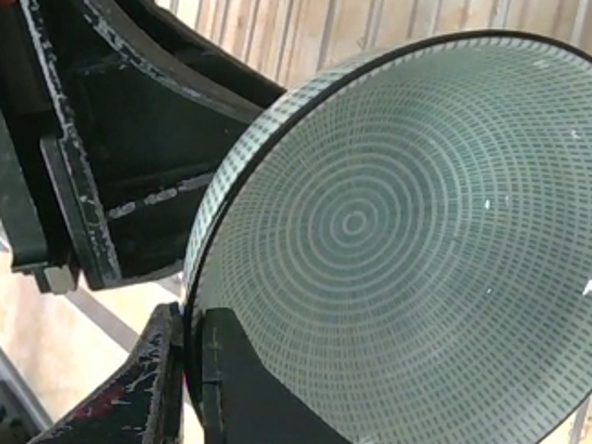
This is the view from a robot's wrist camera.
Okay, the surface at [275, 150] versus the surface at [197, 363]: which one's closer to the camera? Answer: the surface at [197, 363]
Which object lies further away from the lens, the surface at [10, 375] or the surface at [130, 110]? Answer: the surface at [10, 375]
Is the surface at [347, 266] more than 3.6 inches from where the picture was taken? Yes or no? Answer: yes
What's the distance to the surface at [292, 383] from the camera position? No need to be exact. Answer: around 7 inches
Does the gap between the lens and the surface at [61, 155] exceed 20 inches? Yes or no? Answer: no
